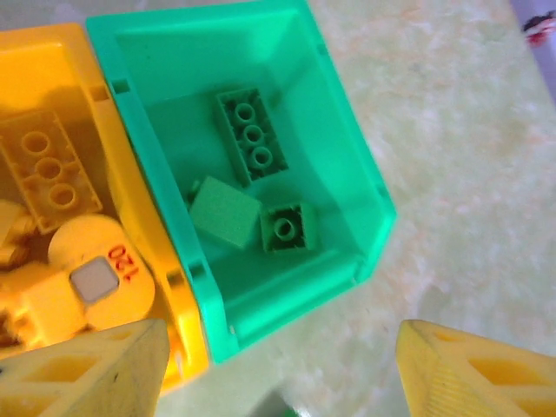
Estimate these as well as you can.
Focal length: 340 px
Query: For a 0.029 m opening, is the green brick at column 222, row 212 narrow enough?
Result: No
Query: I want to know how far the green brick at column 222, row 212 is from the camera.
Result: The camera is separated from the green brick at column 222, row 212 by 0.204 m.
